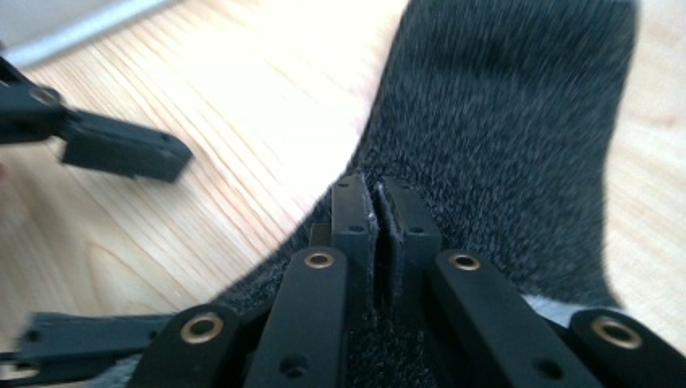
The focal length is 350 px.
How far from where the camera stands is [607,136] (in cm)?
16.8

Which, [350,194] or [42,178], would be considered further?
[42,178]

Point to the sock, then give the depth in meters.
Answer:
(503,122), 0.167 meters

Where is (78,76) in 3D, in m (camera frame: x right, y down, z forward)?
(-0.136, -0.060, 0.180)

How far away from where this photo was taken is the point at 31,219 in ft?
0.468

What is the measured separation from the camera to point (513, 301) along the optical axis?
61mm

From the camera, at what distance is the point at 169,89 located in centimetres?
17.7

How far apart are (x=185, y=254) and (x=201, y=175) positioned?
0.119ft

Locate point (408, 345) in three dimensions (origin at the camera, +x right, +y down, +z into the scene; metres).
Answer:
(0.018, 0.042, 0.097)

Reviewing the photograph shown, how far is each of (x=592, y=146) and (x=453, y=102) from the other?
68 millimetres

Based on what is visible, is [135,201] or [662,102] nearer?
[135,201]

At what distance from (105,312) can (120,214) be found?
40mm

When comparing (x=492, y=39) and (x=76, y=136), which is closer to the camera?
(x=76, y=136)

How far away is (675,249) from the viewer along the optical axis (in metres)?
0.142

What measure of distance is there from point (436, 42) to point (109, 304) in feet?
0.614

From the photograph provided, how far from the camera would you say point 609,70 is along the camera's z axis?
18.1 cm

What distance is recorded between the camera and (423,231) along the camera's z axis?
0.079m

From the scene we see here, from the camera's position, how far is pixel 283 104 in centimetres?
17.4
